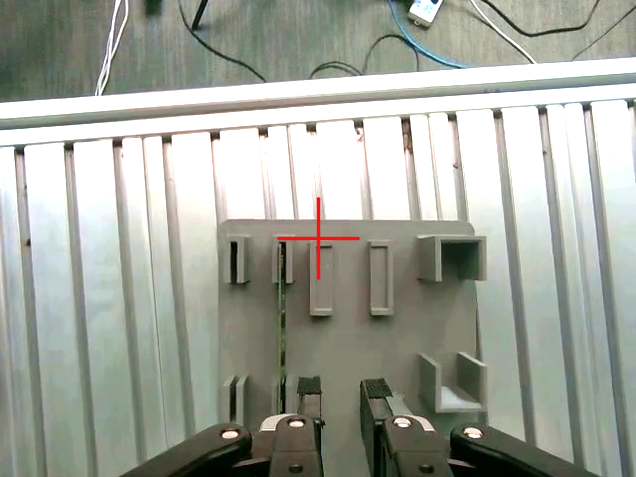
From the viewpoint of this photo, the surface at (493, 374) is 0.324 m away.
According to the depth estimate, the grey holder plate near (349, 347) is 0.314 m from the camera.
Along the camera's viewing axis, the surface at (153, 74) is 1.157 m out.
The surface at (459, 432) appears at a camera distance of 0.106 m.
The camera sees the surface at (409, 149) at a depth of 0.334 m.
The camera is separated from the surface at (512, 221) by 0.331 m.
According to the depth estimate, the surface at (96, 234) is 0.318 m from the camera.
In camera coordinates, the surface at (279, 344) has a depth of 0.306 m.
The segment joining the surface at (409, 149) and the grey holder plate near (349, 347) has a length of 0.172 m.
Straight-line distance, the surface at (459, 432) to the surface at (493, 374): 0.250 m.
